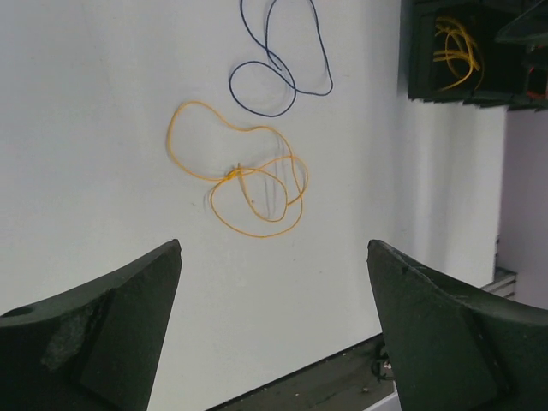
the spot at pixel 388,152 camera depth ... 19.0 in
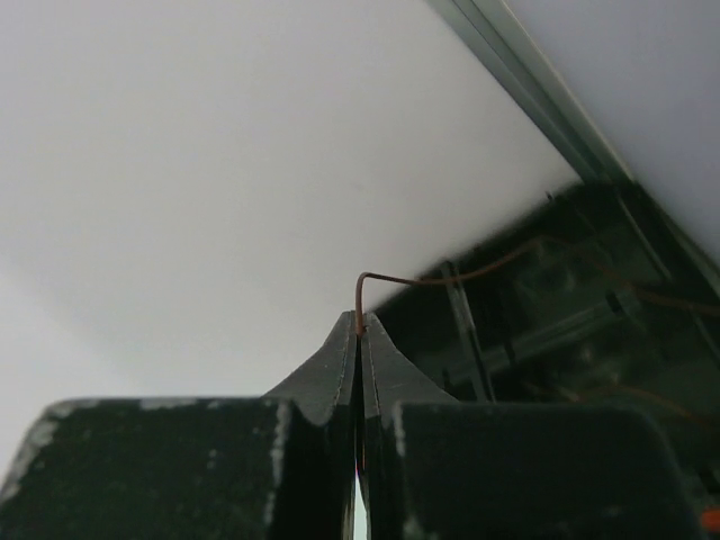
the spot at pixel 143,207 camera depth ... 14.5 in
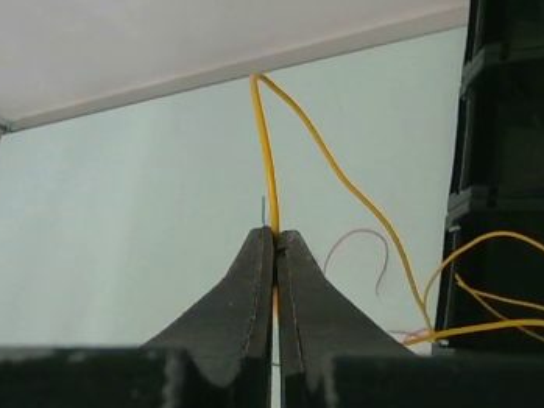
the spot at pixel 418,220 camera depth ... 22.2 in
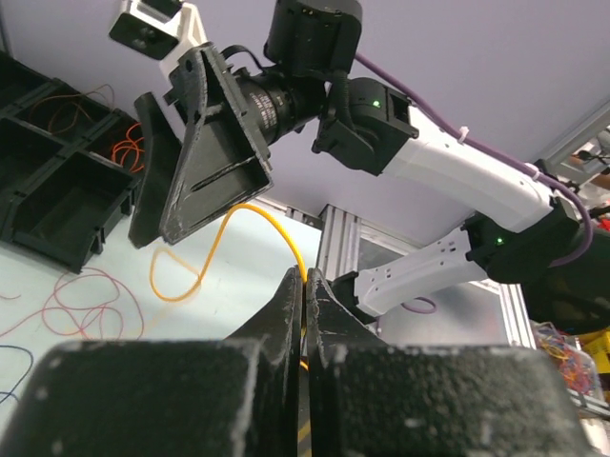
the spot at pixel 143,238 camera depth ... 10.9 in
